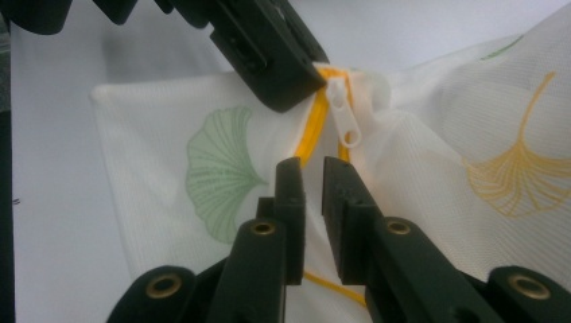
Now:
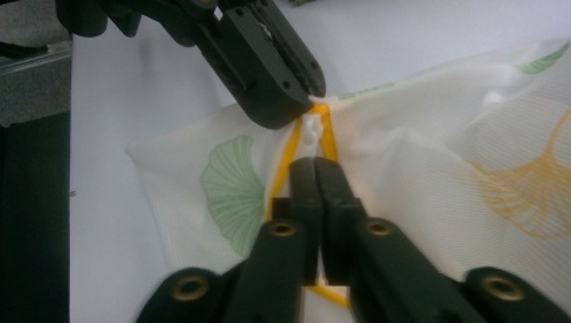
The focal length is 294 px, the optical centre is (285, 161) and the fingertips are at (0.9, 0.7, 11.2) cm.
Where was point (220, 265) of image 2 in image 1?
[195, 261]
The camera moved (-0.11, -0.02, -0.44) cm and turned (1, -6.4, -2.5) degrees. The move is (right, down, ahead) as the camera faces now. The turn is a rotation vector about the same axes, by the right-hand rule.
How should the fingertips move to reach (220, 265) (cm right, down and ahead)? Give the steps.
Same point in image 1: (195, 261)
Lens distortion: small
Without the rotation = (195, 261) rotated by (-1, 6.4, 2.5) degrees = (225, 261)
Shift in x = 225 − 220 = 5 px, too small to triangulate
Depth ≈ 12.8 cm
Right of the camera = (x − centre x) × depth / focal length = (220 − 285) × 12.8 / 294 = -2.8 cm
Down from the camera = (y − centre y) × depth / focal length = (265 − 161) × 12.8 / 294 = 4.5 cm
Offset = (right, down, depth) − fingertips = (-2.8, 4.5, 12.8) − (0.9, 0.7, 11.2) = (-3.7, 3.8, 1.6) cm
Would the fingertips close on that exact spot? no
